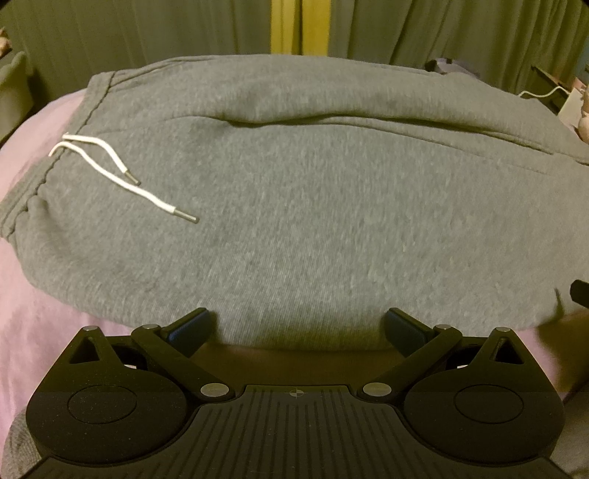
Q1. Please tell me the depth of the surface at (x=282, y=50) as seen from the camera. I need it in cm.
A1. roughly 91 cm

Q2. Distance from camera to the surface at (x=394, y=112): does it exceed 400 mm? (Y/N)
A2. N

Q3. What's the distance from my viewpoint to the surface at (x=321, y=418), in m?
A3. roughly 0.05 m

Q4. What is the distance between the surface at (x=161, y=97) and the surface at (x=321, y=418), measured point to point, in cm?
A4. roughly 41 cm

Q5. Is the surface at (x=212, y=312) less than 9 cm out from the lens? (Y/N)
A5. N

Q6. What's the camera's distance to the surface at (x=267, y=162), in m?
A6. roughly 0.24 m

